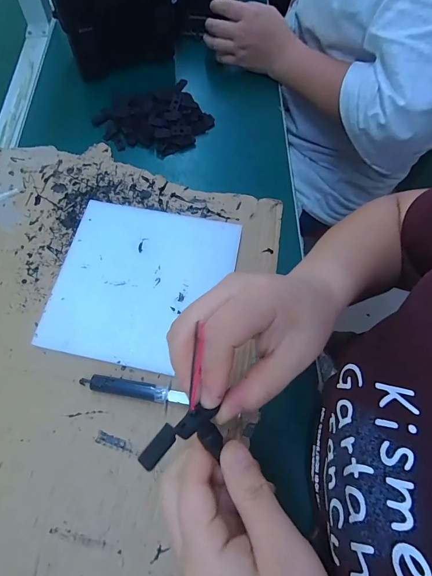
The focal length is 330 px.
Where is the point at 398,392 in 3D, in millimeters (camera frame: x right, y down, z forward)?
(111, 65, 214)

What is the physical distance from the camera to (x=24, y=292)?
366 mm

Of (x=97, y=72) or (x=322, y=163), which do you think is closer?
(x=97, y=72)

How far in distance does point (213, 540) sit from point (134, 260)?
29.4cm

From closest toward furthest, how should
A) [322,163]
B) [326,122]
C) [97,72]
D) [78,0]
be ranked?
[78,0], [97,72], [326,122], [322,163]

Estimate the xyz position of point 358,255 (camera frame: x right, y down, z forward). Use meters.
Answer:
(0.115, -0.026, 0.286)

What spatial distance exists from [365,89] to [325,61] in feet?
0.34

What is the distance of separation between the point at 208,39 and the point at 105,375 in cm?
53.0

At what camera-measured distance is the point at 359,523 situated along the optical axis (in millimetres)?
202

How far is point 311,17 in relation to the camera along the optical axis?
0.50 metres

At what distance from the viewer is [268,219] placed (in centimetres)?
43.5

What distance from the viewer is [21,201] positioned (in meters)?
0.42

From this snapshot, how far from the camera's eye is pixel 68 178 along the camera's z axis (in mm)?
441

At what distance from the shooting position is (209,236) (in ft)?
1.34

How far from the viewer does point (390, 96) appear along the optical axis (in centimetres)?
43.1

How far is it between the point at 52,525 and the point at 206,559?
189 millimetres

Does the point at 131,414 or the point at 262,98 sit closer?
the point at 131,414

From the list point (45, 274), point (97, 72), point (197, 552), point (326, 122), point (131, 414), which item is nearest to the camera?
point (197, 552)

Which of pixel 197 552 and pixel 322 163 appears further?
pixel 322 163

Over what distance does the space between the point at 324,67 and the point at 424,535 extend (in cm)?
56.2

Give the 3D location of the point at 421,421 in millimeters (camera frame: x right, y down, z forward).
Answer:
(117, 77, 200)

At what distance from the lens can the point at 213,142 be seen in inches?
19.60

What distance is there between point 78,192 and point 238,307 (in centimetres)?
35.0
